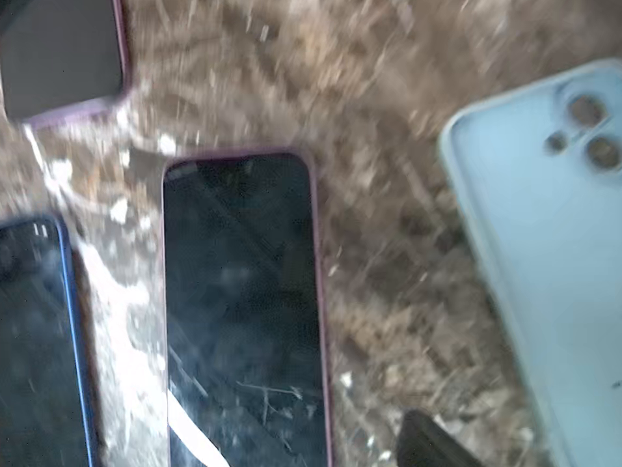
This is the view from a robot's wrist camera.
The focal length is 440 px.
Q: Compute the norm of the vector from the pale blue phone case at x=608, y=290 to the pink-edged phone at x=246, y=329. No need to be exact.
A: 6 inches
Q: camera to the pale blue phone case at x=608, y=290 distance pls
No need to be exact.
A: 8 inches
Q: How far would I have to move to get from the spot at pixel x=123, y=116 to the spot at pixel x=237, y=430 in a straight line? No need to be exact.
A: 6 inches
Q: Range to the pink-edged phone at x=246, y=329? No need to be exact.
A: 8 inches
Q: At what distance from the camera does the spot at pixel x=264, y=226 appear? No need to be exact.
A: 8 inches
